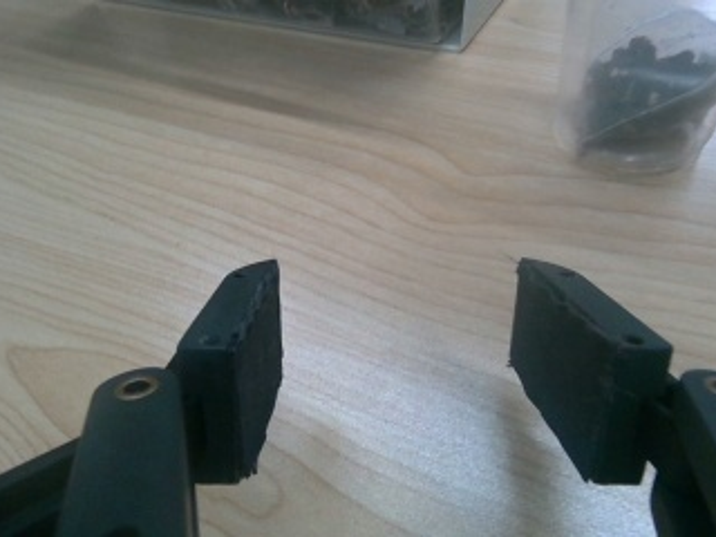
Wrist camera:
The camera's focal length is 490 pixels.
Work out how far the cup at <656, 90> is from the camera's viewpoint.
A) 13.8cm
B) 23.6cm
A) 13.8cm
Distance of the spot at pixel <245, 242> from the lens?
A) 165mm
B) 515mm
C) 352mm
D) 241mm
A) 165mm
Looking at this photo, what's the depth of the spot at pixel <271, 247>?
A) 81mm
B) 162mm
B) 162mm
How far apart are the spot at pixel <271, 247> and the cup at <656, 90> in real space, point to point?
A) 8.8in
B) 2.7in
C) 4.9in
C) 4.9in
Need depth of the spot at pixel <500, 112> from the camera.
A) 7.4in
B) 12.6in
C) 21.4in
A) 7.4in
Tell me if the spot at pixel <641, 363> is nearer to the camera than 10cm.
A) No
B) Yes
B) Yes
